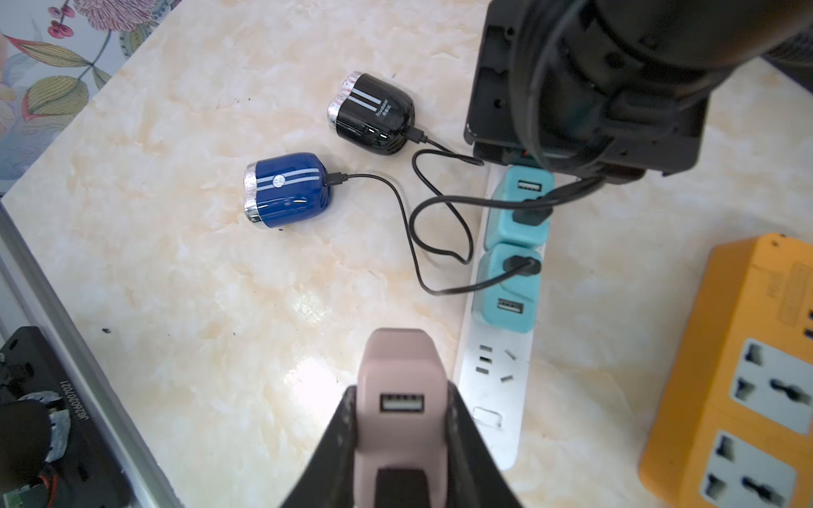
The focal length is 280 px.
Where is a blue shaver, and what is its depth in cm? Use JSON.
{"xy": [286, 189], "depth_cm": 22.8}
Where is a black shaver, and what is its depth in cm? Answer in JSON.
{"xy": [374, 114], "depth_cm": 23.1}
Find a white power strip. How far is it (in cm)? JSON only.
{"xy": [497, 373], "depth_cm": 17.7}
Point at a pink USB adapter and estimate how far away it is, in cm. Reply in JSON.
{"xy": [398, 365], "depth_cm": 8.1}
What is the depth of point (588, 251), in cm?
20.8
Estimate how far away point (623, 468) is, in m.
0.176
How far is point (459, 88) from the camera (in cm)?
25.9
